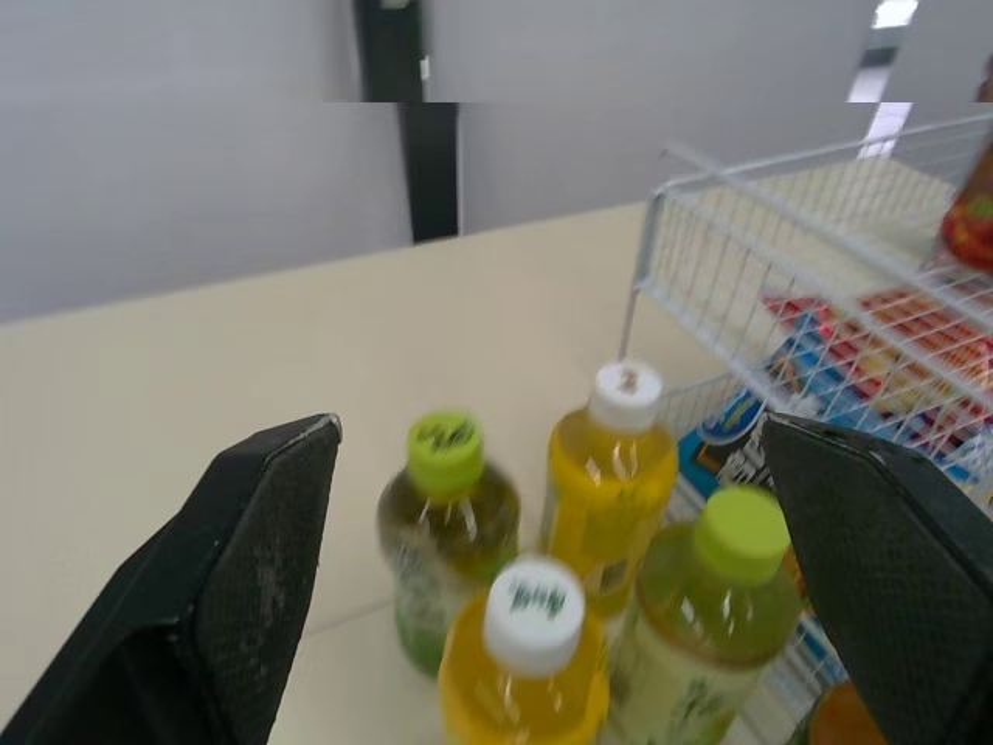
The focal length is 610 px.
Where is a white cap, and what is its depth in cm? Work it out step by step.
Pixel: (536, 604)
Edge pixels: (526, 676), (543, 558)
Span in pixels = sqrt((543 - 526)^2 + (676 - 558)^2) = 119 px
Actual span: about 3.6 cm
Distance = focal length * actual span / span in pixels = 610 * 3.6 / 119 = 18.5 cm
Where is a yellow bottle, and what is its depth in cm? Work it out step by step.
Pixel: (612, 457)
Edge pixels: (549, 464), (665, 505)
Span in pixels = sqrt((665 - 549)^2 + (505 - 464)^2) = 123 px
Actual span: about 5.4 cm
Distance = focal length * actual span / span in pixels = 610 * 5.4 / 123 = 26.8 cm
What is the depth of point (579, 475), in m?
0.267
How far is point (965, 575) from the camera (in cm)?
6.1
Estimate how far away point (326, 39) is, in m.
0.634
